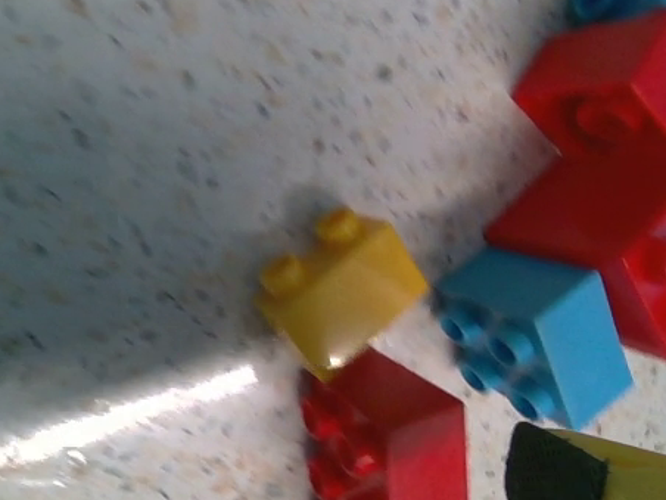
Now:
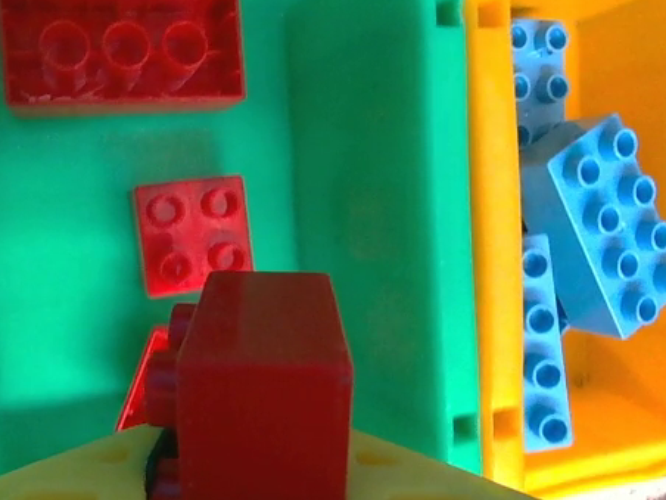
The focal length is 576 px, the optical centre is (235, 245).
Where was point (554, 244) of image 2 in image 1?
out of view
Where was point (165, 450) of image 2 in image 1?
on the gripper
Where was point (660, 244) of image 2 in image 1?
out of view
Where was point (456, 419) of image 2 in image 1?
out of view
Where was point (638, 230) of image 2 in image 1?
out of view
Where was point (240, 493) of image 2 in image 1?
moved
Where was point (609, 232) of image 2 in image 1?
out of view
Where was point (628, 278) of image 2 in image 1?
out of view
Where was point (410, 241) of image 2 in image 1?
out of view
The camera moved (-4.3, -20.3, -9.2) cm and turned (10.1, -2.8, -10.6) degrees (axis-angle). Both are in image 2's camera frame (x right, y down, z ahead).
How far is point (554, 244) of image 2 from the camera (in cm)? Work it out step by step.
Same point in image 1: out of view, so can't triangulate
Depth by eye ≈ 17.5 cm
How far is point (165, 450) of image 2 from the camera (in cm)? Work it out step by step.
Same point in image 1: it moves with the camera, so can't triangulate
Depth by eye ≈ 8.1 cm
